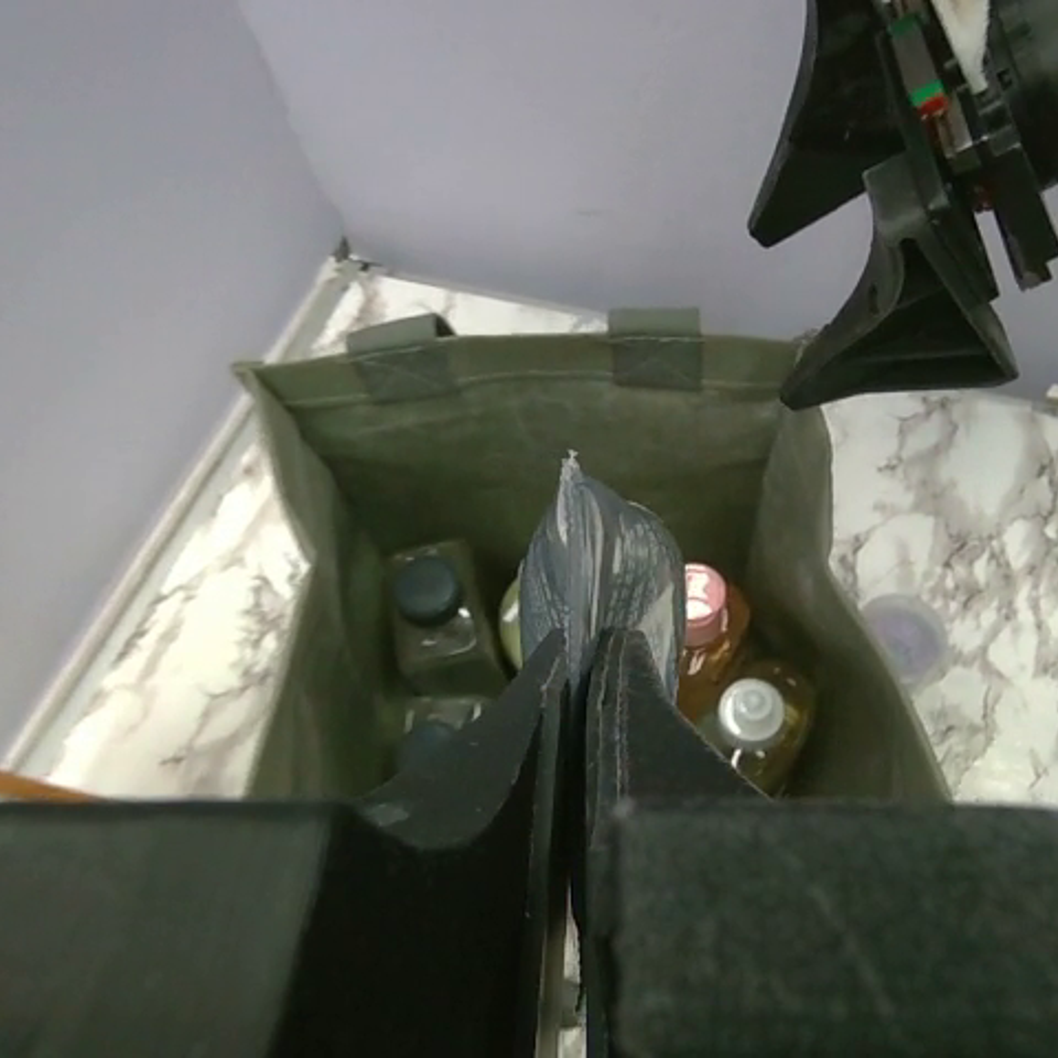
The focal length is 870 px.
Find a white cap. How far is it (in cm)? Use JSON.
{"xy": [750, 706], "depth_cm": 39.5}
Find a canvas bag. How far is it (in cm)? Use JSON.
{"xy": [428, 435], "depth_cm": 41.6}
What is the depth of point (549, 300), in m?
0.826
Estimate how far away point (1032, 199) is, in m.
0.233
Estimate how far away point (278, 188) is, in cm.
74.0
